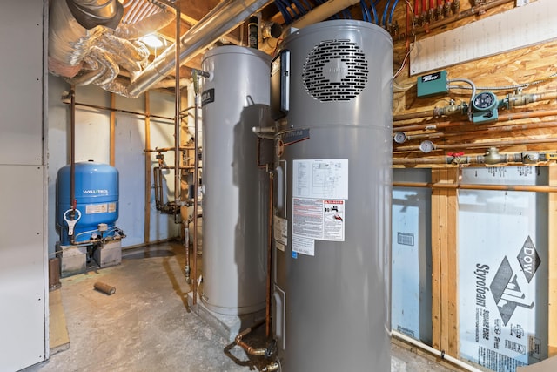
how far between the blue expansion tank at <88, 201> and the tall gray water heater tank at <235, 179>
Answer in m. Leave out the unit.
1.89
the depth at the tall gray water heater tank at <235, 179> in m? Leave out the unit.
1.92
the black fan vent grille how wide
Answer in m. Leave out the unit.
0.27
